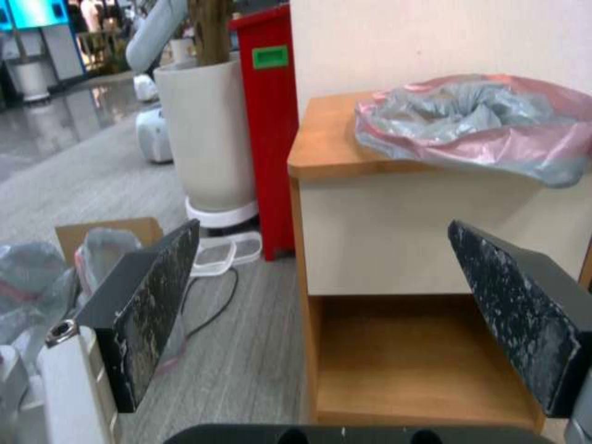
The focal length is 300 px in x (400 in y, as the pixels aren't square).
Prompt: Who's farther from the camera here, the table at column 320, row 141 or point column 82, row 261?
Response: point column 82, row 261

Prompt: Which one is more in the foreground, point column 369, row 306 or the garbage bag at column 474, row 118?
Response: the garbage bag at column 474, row 118

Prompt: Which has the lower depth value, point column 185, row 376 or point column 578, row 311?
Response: point column 578, row 311

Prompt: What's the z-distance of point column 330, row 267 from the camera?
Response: 16.7 inches

